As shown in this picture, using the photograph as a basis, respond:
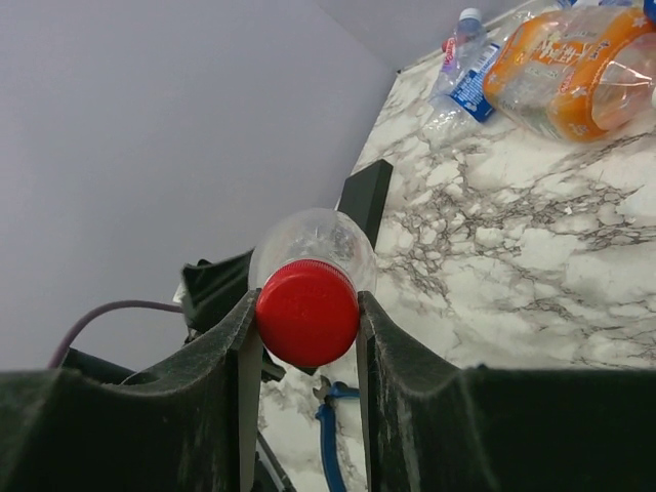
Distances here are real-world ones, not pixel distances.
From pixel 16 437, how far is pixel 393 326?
0.279 ft

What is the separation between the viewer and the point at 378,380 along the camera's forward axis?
0.289ft

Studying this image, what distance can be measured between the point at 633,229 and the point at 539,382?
0.354 m

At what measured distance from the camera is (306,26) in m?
0.768

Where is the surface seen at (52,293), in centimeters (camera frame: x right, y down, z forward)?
(-43.4, 7.0, 62.0)

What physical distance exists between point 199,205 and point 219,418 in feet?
2.212

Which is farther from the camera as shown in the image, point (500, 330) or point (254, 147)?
point (254, 147)

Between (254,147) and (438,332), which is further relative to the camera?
(254,147)

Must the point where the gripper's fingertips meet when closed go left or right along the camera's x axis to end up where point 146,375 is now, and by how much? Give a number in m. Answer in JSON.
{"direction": "left", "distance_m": 0.030}

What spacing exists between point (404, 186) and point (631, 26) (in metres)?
0.328

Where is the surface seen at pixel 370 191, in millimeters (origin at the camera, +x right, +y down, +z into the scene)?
(62, -91, 637)

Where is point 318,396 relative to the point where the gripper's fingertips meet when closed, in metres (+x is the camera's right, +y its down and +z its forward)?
(-0.011, 0.171, 0.371)

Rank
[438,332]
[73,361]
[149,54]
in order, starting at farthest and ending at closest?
1. [149,54]
2. [438,332]
3. [73,361]

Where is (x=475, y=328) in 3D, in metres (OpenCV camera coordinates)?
(0.141, 0.078, 0.392)

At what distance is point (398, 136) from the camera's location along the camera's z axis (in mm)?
691

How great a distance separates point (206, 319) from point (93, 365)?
0.102m

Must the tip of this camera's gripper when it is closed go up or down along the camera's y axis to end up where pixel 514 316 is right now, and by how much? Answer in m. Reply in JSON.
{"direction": "down", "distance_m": 0.042}

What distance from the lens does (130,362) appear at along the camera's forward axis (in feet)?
2.235

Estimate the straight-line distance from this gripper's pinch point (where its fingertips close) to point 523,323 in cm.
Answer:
27.2

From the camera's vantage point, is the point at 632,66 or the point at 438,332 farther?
the point at 438,332

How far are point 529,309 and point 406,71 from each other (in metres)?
0.596

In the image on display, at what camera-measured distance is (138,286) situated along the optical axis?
67.6 centimetres

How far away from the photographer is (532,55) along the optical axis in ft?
1.301

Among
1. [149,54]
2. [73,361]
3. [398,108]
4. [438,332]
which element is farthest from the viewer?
[398,108]

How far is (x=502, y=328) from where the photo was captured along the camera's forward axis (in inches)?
14.46

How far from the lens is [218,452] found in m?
0.077

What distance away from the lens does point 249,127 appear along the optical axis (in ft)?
2.416
